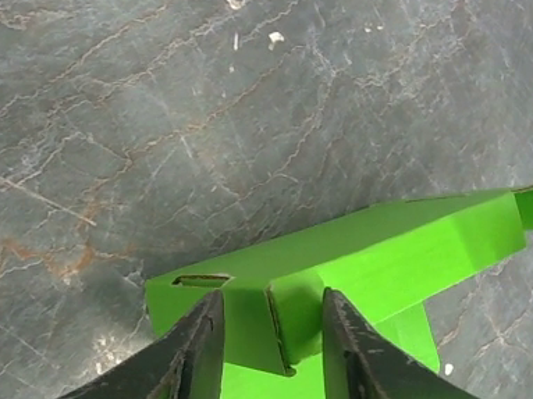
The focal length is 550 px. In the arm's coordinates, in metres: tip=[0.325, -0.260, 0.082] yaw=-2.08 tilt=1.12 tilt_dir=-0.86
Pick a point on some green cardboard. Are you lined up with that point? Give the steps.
Green cardboard: at (391, 253)
Spot straight below the gripper: (269, 304)
Error right in the picture ≈ 0.040 m
Error up in the picture ≈ 0.016 m
Picture right, in the arm's axes = (cos(yaw), sin(yaw)) = (cos(-2.08), sin(-2.08)) = (-0.487, -0.873)
Picture up, in the arm's axes = (-sin(yaw), cos(yaw)) = (0.873, -0.487)
Move = error right · picture right + error up · picture up = 0.040 · (-0.487, -0.873) + 0.016 · (0.873, -0.487) = (-0.006, -0.043) m
New position = tip + move = (0.325, -0.260) + (-0.006, -0.043) = (0.319, -0.303) m
Distance to move = √((-0.006)² + (-0.043)²) = 0.043 m
Lined up (within 0.02 m)? 0.043 ≥ 0.02, so no
